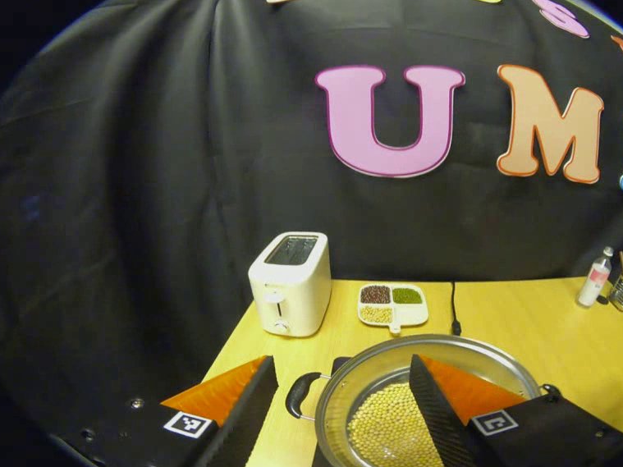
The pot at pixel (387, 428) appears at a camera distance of twenty centimetres.
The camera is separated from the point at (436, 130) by forty-four centimetres.
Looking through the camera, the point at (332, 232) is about fifty-eight centimetres away.
